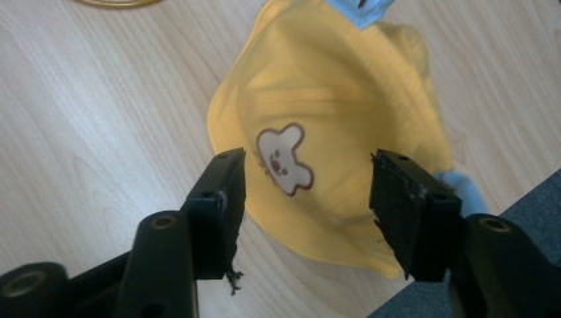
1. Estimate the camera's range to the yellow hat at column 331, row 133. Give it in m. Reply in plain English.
From the lens, the yellow hat at column 331, row 133 is about 0.155 metres away.
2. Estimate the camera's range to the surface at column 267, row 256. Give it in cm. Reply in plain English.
The range from the camera to the surface at column 267, row 256 is 24.1 centimetres.
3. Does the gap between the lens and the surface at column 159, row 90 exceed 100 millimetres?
yes
